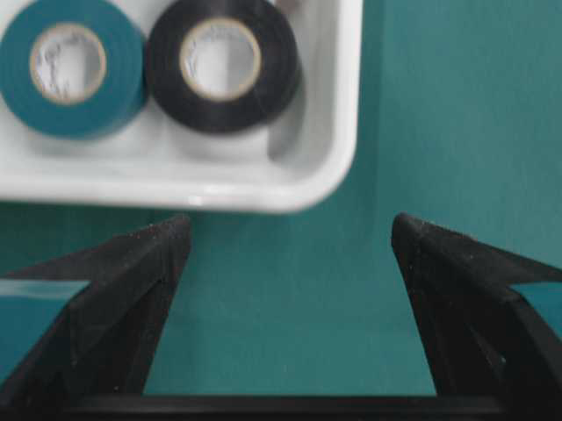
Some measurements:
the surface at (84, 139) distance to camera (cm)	26.8
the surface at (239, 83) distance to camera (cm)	27.3
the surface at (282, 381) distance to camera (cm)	27.1
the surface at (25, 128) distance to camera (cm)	28.2
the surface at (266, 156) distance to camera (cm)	27.1
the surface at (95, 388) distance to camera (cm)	12.3
